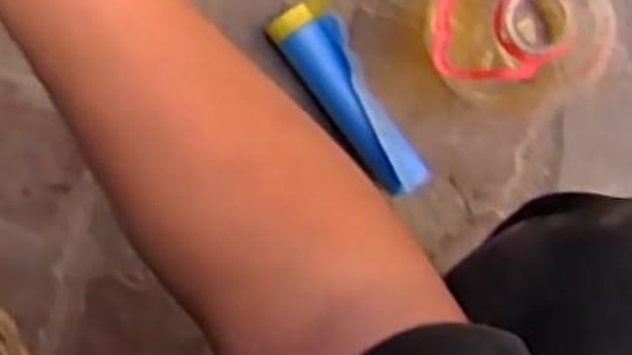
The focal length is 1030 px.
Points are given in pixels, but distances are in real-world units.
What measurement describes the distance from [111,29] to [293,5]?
0.38 meters

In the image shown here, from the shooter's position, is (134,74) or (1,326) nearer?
(134,74)

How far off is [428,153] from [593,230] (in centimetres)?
39.7

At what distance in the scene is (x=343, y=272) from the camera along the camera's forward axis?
0.39 meters

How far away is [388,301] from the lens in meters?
0.39

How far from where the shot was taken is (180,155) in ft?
1.32

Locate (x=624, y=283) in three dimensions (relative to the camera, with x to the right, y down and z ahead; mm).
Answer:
(117, 40, 390)

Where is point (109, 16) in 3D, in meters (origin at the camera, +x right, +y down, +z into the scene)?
(-0.082, -0.064, 0.407)

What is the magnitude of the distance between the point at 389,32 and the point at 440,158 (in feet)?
0.35

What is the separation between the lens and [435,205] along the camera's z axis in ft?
2.63

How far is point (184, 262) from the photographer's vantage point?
410mm

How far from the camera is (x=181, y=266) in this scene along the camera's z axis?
412 millimetres

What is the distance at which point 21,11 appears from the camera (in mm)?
410

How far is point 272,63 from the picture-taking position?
2.609 feet

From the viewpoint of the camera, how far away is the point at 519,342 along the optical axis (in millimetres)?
386

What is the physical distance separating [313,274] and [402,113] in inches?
16.65

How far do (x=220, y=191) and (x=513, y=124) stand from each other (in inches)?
17.62

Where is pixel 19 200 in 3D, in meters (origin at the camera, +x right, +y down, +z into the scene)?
(-0.237, 0.018, 0.834)

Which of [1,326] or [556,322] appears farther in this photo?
[1,326]

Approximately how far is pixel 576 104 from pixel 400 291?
0.44 m
